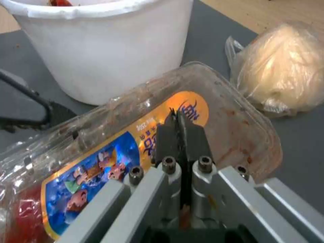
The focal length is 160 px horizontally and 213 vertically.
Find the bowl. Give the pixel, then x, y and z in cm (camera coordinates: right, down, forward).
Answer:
(101,51), at (-5.4, -4.7, 14.7)

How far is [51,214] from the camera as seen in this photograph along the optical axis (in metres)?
0.10

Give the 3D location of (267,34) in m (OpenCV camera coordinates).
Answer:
(0.111, -0.069, 0.172)

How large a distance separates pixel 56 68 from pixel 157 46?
0.10 m

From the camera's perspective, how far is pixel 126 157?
0.12 m

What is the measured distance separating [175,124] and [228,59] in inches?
6.04

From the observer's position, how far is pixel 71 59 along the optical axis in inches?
6.00

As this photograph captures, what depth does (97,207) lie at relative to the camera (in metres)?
0.06

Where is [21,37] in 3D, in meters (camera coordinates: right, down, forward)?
(-0.257, -0.114, 0.299)

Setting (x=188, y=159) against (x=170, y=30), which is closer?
(x=188, y=159)

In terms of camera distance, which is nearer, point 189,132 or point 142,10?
point 189,132

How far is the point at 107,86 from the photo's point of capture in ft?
0.57

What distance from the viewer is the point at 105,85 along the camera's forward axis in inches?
6.81

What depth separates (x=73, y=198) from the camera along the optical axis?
10.4cm

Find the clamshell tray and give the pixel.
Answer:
(141,135)

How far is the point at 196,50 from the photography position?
0.25 m

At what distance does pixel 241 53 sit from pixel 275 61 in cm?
4.3

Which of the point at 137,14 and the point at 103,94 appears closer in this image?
the point at 137,14

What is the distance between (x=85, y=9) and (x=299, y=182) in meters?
0.20

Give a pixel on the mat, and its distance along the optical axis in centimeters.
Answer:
(304,162), 14.7 centimeters
